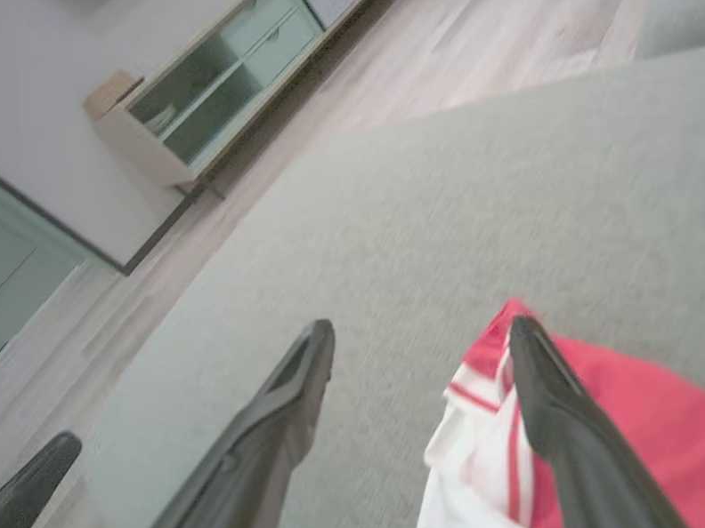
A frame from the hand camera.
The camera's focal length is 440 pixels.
Seen from the camera, of the spot at (384,494) and the spot at (556,437) the further one is the spot at (384,494).
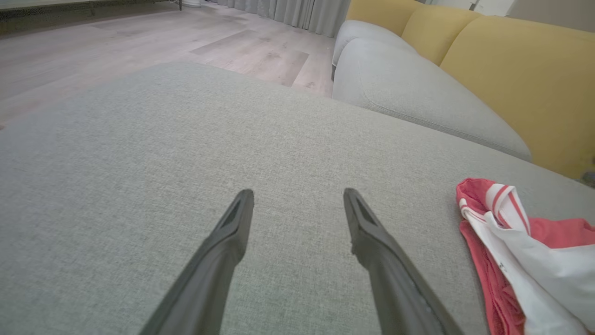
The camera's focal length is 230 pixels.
Seen from the camera, of the spot at (253,41) and the spot at (518,246) the further one is the spot at (253,41).
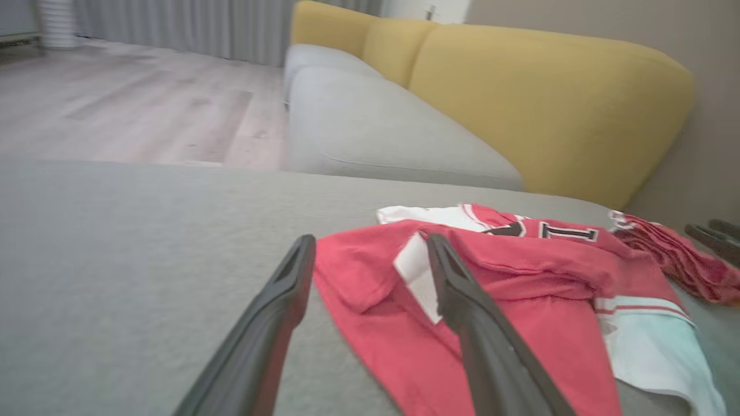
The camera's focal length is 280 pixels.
Seen from the camera, of the spot at (625,305) and the grey cushion at (144,260) the further one is the spot at (625,305).
